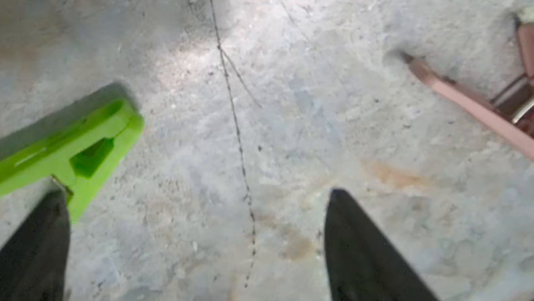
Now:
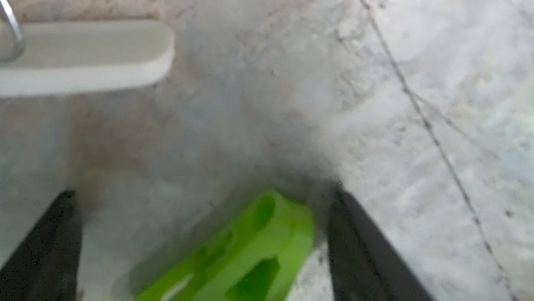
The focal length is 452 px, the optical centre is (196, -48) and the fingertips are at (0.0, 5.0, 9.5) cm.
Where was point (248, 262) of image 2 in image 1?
[93, 138]
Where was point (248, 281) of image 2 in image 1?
[88, 152]
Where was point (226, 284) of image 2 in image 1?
[71, 152]
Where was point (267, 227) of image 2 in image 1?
[113, 116]
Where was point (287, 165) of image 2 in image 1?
[135, 82]
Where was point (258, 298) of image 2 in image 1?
[90, 169]
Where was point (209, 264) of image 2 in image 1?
[61, 139]
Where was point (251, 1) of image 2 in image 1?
out of view
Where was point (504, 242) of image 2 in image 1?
[253, 169]
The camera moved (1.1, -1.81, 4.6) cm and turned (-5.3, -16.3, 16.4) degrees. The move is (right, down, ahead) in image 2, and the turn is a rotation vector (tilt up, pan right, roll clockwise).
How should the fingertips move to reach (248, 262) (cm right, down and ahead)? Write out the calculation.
Same point in image 1: (93, 138)
Lens distortion: small
Corrected for the turn = (93, 138) rotated by (5.3, 16.3, -16.4) degrees = (271, 92)
Parallax in y = 92 − 262 = -170 px
Pixels from centre = 92 − (-48) = 140 px
Depth = (focal length × move down − pixels from centre × move ahead) ÷ parallax = (452 × (-1.81) − 140 × 4.6) ÷ (-170) = (-818.12 − 644) ÷ (-170) = -1462.12 ÷ (-170) = 8.6 cm
Right of the camera ≈ 1.0 cm
Down from the camera ≈ 5.5 cm
Offset = (right, down, depth) − fingertips = (1.0, 5.5, 8.6) − (0.0, 5.0, 9.5) = (1.0, 0.5, -0.9) cm
Between the fingers? yes
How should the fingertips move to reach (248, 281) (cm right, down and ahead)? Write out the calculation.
Same point in image 1: (88, 152)
Lens distortion: small
Corrected for the turn = (88, 152) rotated by (5.3, 16.3, -16.4) degrees = (270, 106)
Parallax in y = 106 − 281 = -175 px
Pixels from centre = 106 − (-48) = 154 px
Depth = (focal length × move down − pixels from centre × move ahead) ÷ parallax = (452 × (-1.81) − 154 × 4.6) ÷ (-175) = (-818.12 − 708.4) ÷ (-175) = -1526.52 ÷ (-175) = 8.7 cm
Right of the camera ≈ 1.0 cm
Down from the camera ≈ 5.9 cm
Offset = (right, down, depth) − fingertips = (1.0, 5.9, 8.7) − (0.0, 5.0, 9.5) = (1.0, 0.9, -0.8) cm
Between the fingers? yes
